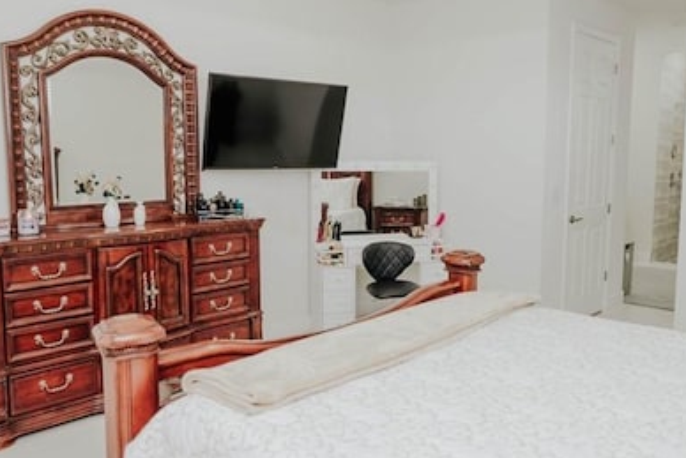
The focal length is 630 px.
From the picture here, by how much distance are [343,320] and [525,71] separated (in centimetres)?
221

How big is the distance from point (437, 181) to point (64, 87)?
2.74 m

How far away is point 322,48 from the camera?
473 cm

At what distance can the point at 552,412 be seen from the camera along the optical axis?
163 centimetres

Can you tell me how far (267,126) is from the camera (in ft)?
14.1

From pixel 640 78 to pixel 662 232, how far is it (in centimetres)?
180

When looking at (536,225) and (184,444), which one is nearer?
(184,444)

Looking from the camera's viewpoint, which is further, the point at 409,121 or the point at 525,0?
the point at 409,121

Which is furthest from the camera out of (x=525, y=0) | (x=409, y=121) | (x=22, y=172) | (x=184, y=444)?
(x=409, y=121)

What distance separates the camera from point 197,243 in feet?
11.9

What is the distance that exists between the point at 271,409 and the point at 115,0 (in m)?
2.88

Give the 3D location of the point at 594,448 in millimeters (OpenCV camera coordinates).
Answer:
(579, 502, 1428)

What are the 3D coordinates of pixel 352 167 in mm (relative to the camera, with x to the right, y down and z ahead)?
(78, -470, 4765)

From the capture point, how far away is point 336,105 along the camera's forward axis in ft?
15.2

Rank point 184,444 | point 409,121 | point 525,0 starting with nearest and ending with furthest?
point 184,444
point 525,0
point 409,121

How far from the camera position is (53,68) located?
3366mm

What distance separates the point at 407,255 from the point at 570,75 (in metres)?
1.83

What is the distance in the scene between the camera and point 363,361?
6.24 feet

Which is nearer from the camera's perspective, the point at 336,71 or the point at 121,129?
the point at 121,129

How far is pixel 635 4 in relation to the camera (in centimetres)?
521

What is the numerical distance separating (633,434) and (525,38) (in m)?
3.50

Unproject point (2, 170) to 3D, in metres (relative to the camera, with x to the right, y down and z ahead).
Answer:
(-1.73, -0.30, 3.29)

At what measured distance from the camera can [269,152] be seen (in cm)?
434
